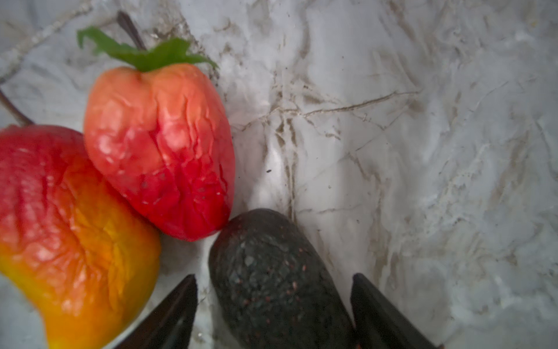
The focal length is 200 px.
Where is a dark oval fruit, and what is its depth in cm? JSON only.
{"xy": [271, 272], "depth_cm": 7.1}
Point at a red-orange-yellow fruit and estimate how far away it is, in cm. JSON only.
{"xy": [66, 226], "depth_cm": 6.5}
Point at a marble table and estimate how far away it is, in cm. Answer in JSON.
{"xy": [423, 151], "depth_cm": 14.0}
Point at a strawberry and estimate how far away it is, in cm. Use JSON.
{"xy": [163, 144], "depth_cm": 6.7}
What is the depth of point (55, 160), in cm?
6.8
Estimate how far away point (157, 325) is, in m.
0.064
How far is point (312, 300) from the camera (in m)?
0.072
